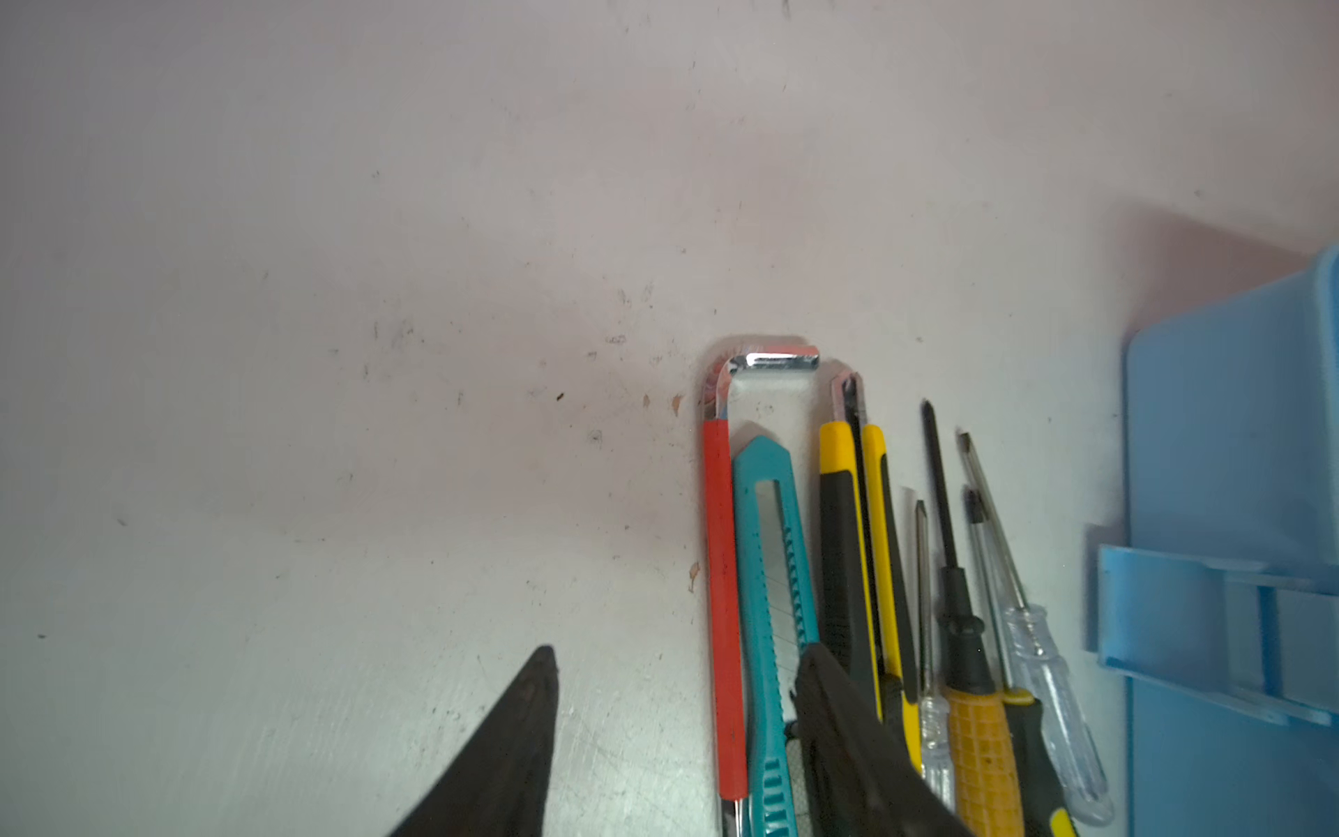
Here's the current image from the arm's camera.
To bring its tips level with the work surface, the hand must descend 0.088 meters.
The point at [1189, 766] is 0.027 meters above the work surface.
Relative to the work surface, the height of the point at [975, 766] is 0.017 meters.
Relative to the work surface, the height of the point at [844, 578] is 0.020 meters.
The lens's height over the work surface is 0.189 meters.
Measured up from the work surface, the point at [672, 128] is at 0.000 meters.
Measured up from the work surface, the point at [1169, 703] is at 0.020 meters.
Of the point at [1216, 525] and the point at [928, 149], the point at [1216, 525] is higher.
